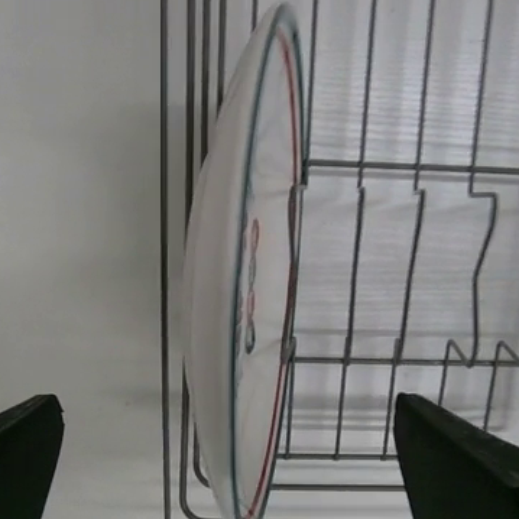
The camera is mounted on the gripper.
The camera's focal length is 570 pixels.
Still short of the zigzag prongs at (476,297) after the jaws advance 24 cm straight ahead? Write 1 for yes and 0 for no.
0
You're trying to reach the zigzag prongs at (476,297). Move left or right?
right
